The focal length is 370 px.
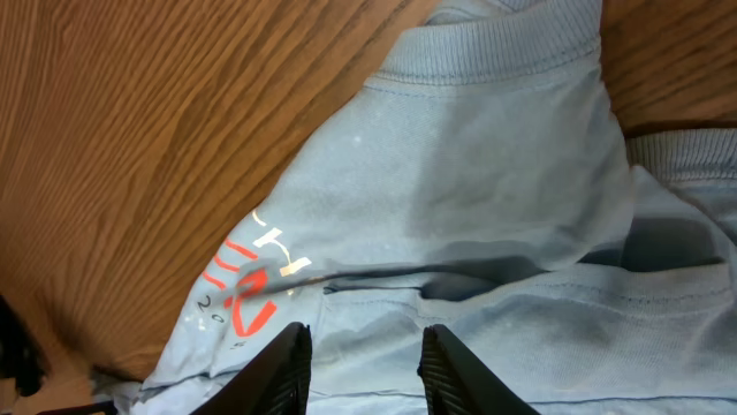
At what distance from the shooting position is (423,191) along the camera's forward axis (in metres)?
0.157

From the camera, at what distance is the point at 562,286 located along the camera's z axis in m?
0.149

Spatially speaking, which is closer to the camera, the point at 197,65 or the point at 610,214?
the point at 610,214

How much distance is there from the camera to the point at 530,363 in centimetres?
16.2

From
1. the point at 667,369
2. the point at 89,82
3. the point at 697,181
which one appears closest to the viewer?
the point at 697,181

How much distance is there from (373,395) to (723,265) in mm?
191

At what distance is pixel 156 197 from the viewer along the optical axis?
0.262 m

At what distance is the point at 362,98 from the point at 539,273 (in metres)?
0.102

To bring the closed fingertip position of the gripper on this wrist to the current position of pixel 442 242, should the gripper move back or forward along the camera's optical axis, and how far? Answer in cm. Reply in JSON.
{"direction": "forward", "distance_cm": 7.1}

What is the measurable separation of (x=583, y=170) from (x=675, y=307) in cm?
6.0

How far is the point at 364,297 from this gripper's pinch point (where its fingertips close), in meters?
0.104

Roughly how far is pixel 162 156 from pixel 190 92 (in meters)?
0.057

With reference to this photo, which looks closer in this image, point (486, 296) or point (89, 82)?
point (486, 296)

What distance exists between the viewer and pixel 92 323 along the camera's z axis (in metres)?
0.429

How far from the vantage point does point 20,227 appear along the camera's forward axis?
0.386m

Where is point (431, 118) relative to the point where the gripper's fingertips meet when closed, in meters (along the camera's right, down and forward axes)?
(0.025, -0.067, 0.044)

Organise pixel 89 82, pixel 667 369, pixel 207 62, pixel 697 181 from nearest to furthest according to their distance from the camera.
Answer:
pixel 697 181 < pixel 667 369 < pixel 207 62 < pixel 89 82

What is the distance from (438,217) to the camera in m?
0.160

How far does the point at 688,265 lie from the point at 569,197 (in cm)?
4.9

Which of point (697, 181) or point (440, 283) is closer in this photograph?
point (697, 181)

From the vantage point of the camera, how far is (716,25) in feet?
0.353

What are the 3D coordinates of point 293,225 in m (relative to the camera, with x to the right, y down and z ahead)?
(-0.038, 0.010, 0.196)

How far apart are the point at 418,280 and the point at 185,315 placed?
0.683 ft

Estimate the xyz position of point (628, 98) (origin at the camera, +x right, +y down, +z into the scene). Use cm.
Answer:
(8.8, -3.6, 12.4)

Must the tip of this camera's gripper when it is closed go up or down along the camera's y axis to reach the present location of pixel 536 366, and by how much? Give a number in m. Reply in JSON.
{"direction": "down", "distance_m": 0.035}

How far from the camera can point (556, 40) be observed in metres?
0.112

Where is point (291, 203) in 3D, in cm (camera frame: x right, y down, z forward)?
(-3.7, -0.1, 18.8)
